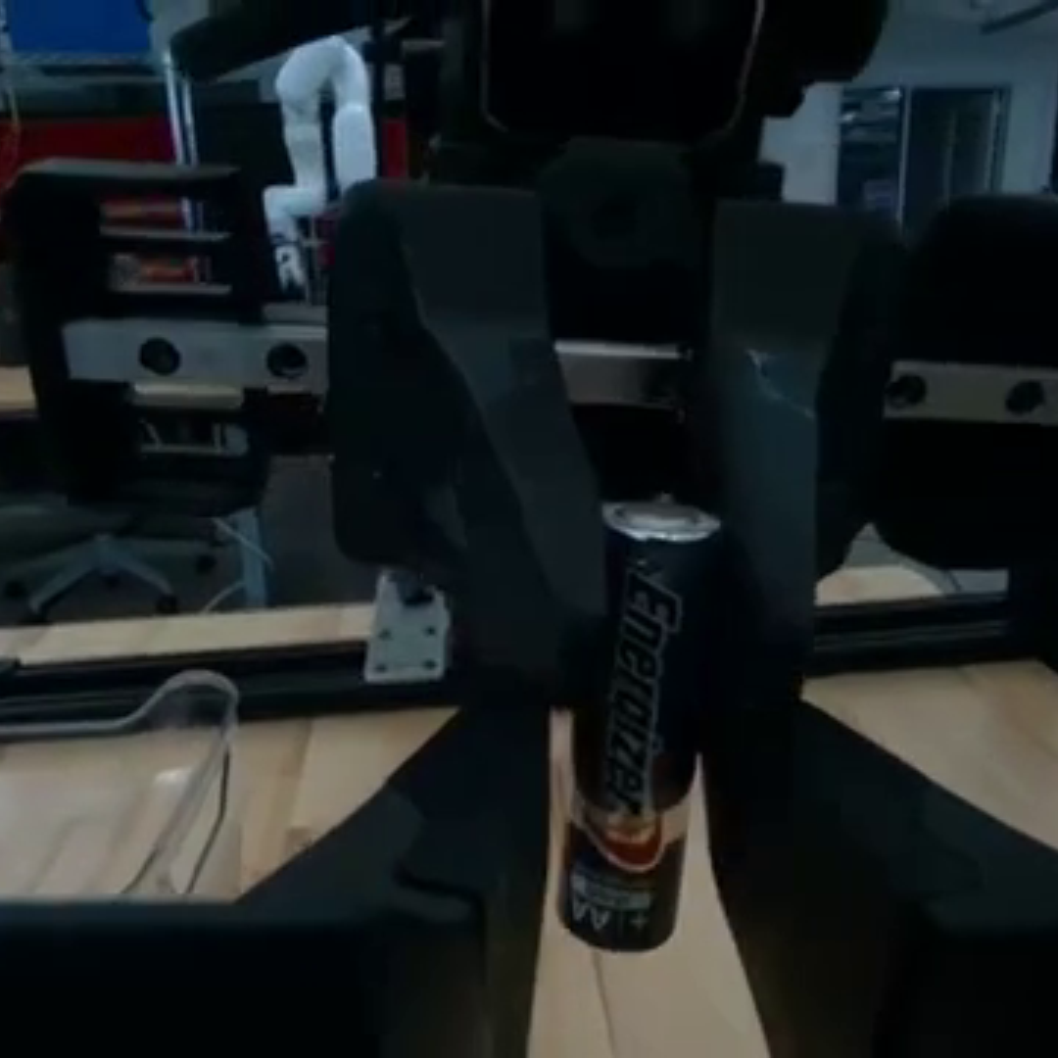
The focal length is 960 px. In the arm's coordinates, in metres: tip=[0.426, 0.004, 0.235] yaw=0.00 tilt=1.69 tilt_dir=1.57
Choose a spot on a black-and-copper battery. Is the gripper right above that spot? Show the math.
Black-and-copper battery: at (645, 703)
Where the gripper would land: (617, 703)
Gap right in the picture ≈ 0.001 m
Gap up in the picture ≈ -0.017 m
Picture right, in the arm's axes = (cos(yaw), sin(yaw)) = (cos(0.00), sin(0.00)) = (1.000, 0.000)
Picture up, in the arm's axes = (-sin(yaw), cos(yaw)) = (0.000, 1.000)
Move = gap right × picture right + gap up × picture up = 0.001 × (1.000, 0.000) + (-0.017) × (0.000, 1.000) = (0.001, -0.017) m
Target = tip + move = (0.426, 0.004) + (0.001, -0.017) = (0.427, -0.013) m
Distance to move = √(0.001² + (-0.017)²) = 0.017 m
Lined up (within 0.02 m)? 0.017 < 0.02, so yes
